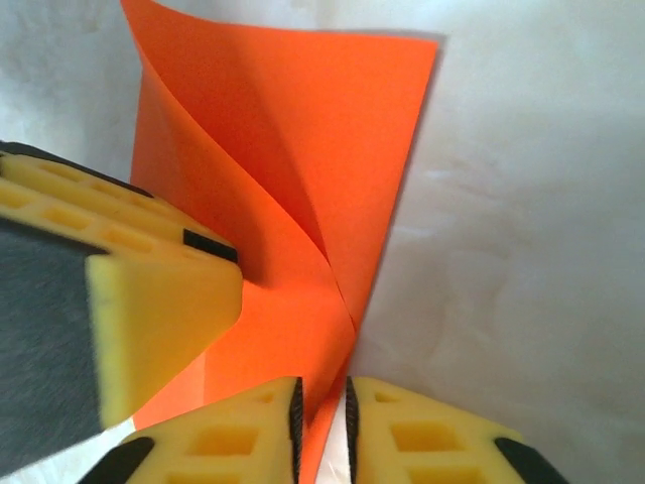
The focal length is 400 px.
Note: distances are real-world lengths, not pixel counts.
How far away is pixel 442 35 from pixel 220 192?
0.229 feet

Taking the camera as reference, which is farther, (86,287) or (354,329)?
(354,329)

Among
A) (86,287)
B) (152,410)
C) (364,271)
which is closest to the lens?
(86,287)

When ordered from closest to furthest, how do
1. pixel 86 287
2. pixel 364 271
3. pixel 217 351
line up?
pixel 86 287 < pixel 364 271 < pixel 217 351

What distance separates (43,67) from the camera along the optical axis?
0.16 m

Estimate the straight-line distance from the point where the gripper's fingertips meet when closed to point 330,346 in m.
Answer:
0.01

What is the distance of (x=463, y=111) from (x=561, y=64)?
18mm

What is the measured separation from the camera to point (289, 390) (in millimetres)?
81

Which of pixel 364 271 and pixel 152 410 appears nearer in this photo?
pixel 364 271

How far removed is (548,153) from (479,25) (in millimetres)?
28

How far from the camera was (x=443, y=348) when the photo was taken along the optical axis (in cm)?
8.5

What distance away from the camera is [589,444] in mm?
72

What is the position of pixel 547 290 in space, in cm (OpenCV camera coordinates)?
(4.2, 0.8, 7.3)

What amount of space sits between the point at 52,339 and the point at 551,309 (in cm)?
8.9

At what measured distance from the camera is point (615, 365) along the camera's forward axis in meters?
0.07

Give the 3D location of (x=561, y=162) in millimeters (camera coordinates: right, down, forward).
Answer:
(42, -15, 70)

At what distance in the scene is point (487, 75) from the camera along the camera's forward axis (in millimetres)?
75

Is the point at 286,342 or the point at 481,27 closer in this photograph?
the point at 481,27

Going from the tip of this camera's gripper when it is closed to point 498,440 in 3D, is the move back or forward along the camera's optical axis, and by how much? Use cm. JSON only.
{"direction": "back", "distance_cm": 3.1}

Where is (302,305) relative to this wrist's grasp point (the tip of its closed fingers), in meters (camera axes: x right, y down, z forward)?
(-0.006, -0.020, 0.009)

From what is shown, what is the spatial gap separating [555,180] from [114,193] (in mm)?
107

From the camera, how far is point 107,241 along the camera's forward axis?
7.6 centimetres

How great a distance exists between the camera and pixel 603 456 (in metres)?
0.07

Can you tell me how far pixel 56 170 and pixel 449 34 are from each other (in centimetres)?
10.2

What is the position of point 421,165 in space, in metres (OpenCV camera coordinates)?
(0.021, -0.017, 0.083)

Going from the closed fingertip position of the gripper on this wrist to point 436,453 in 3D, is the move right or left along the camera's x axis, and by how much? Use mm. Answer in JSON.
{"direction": "right", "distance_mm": 17}

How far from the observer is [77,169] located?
112 millimetres
